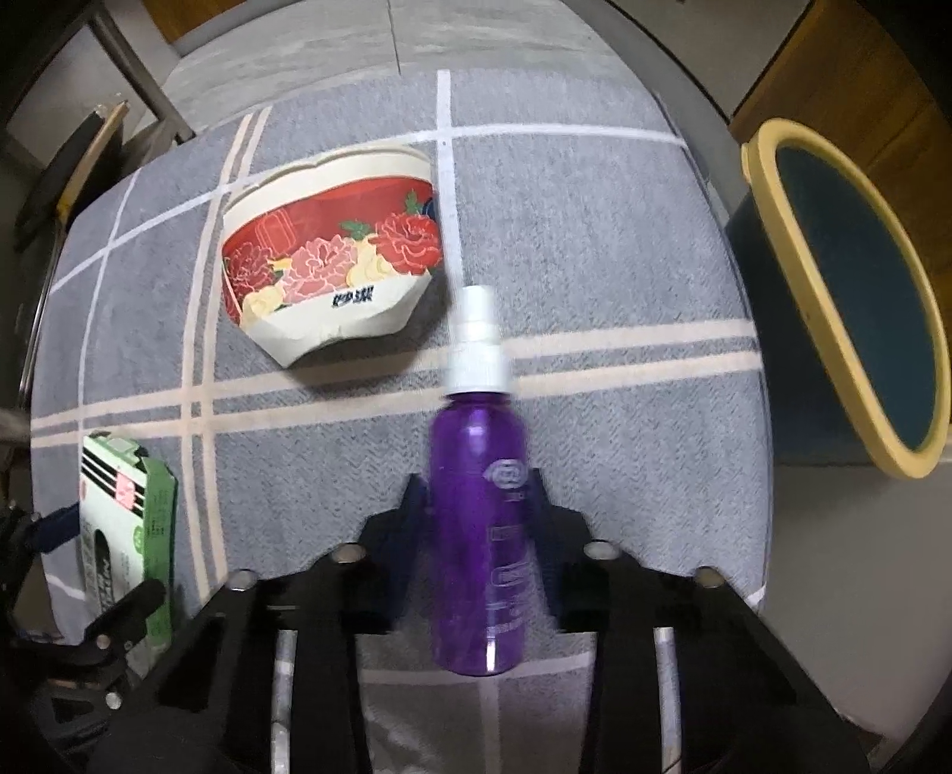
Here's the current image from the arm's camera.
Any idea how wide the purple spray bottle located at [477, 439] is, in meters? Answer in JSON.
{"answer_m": 0.028}
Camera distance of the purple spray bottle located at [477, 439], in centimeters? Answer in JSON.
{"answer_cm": 10.3}
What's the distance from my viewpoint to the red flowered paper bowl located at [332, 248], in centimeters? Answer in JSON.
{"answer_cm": 11.0}
